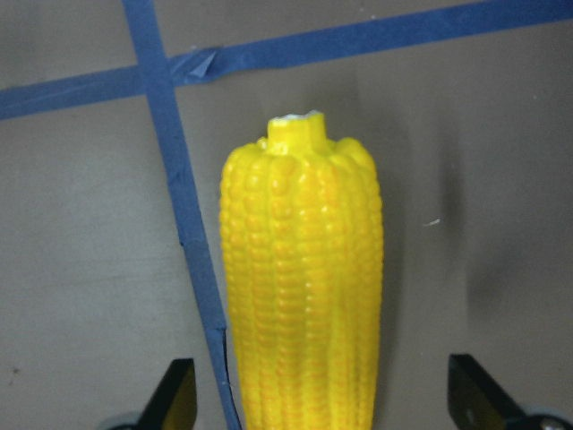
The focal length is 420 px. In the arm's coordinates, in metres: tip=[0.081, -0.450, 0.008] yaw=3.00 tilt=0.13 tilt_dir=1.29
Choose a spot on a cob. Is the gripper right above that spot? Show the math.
Cob: pixel (301, 214)
Spot straight below the gripper: (319, 366)
Gap right in the image ≈ -0.006 m
Gap up in the image ≈ 0.068 m
Image right, in the arm's axes = (cos(yaw), sin(yaw)) = (cos(3.00), sin(3.00)) = (-0.990, 0.141)
Image up, in the arm's axes = (-sin(yaw), cos(yaw)) = (-0.141, -0.990)
Move = gap right · image right + gap up · image up = -0.006 · (-0.990, 0.141) + 0.068 · (-0.141, -0.990) = (-0.004, -0.068) m
Target = tip + move = (0.081, -0.450) + (-0.004, -0.068) = (0.077, -0.518) m
Length of the move = √((-0.004)² + (-0.068)²) = 0.068 m
Lined up (within 0.02 m)? 0.068 ≥ 0.02, so no
